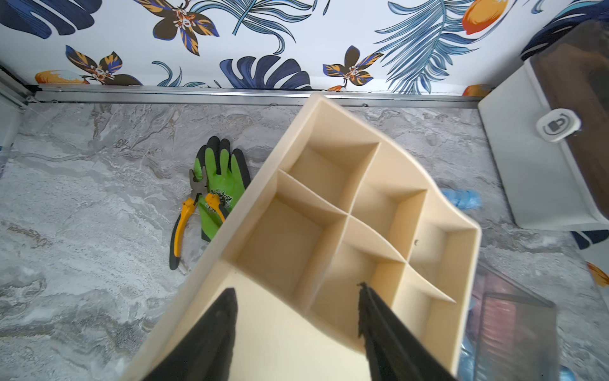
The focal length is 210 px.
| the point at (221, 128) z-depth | 43.4 cm |
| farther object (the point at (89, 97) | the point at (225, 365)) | The point at (89, 97) |
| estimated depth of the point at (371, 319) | 8.7 cm |
